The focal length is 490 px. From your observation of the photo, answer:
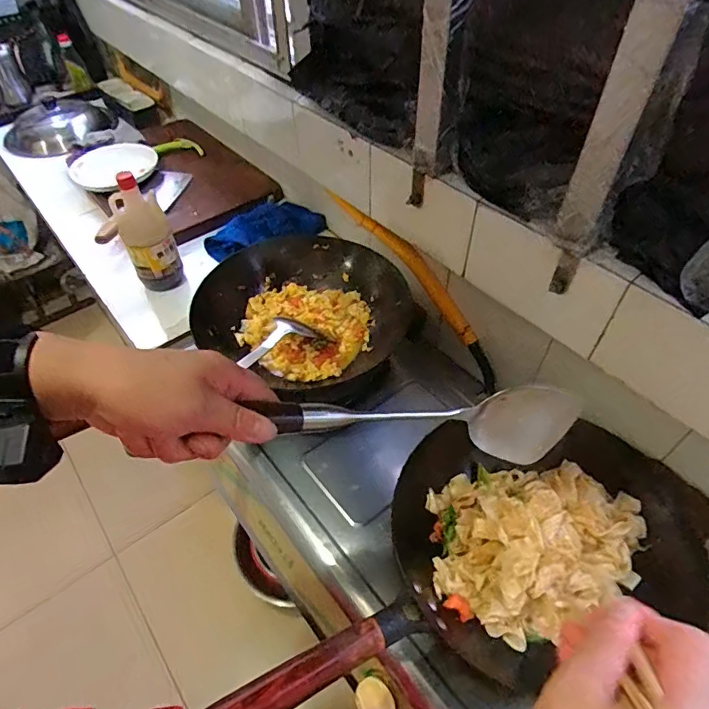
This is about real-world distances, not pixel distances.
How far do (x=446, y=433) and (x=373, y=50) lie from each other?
1.736 ft

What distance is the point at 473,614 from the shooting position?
1.614 feet

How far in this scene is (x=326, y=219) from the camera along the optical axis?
108.3cm

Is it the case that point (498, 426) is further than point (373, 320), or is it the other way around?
point (373, 320)

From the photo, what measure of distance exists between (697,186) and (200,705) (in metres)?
1.64

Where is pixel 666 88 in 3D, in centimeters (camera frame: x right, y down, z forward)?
(25.5, -21.7, 42.2)

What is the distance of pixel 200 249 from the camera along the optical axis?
3.469 feet

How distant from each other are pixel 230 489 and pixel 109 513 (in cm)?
124.3

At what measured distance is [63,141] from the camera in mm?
1306

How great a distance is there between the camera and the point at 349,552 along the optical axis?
1.982ft

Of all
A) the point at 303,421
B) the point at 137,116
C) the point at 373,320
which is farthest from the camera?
the point at 137,116

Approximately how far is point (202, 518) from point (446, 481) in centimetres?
117.6

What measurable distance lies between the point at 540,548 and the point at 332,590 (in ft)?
0.85

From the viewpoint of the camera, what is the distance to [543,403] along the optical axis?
0.47 metres

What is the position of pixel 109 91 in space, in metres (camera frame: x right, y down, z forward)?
(-0.706, -0.753, 1.404)

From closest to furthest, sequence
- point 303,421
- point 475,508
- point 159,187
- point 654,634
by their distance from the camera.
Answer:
point 654,634 → point 303,421 → point 475,508 → point 159,187

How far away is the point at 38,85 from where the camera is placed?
1.48 meters

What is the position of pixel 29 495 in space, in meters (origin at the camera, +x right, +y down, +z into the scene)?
(-1.077, 0.467, 1.564)

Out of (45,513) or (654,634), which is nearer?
(654,634)

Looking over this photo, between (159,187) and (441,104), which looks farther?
(159,187)

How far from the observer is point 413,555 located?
1.869 ft

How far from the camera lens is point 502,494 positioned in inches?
21.80

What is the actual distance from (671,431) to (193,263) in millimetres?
921
